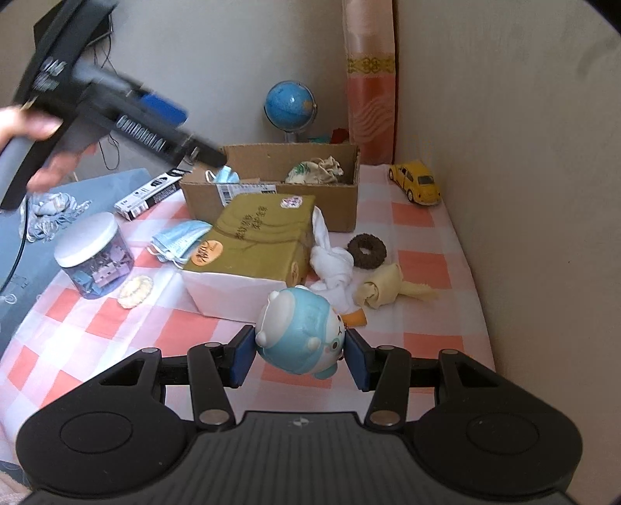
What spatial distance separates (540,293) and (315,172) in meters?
0.314

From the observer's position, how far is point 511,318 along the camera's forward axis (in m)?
0.192

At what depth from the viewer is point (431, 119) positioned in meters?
0.431

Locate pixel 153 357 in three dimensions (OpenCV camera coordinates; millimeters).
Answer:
(-47, 28, 79)

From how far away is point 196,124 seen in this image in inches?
48.97

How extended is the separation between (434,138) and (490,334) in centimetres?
35.0

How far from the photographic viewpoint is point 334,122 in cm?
117.9

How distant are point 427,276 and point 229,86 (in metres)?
1.264

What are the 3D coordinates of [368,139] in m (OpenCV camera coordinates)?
(0.204, -0.395, 0.822)

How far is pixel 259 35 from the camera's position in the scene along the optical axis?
36.79 inches

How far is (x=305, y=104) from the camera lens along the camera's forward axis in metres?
0.986

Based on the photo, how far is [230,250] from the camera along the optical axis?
9.42 inches

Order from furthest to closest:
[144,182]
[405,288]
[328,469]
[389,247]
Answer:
[144,182] → [389,247] → [405,288] → [328,469]

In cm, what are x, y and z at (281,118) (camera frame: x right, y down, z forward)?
(-8.2, -57.3, 101.4)

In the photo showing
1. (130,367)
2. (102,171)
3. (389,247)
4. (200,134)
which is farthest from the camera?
(102,171)

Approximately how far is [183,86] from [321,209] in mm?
1269

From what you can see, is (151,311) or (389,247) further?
(389,247)

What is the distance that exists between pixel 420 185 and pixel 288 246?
24.4 cm

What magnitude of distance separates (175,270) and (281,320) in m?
0.240

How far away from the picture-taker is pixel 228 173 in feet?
1.297

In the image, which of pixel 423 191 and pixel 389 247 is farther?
pixel 423 191

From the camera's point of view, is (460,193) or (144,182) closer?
(460,193)

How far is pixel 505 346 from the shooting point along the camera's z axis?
19.4 centimetres
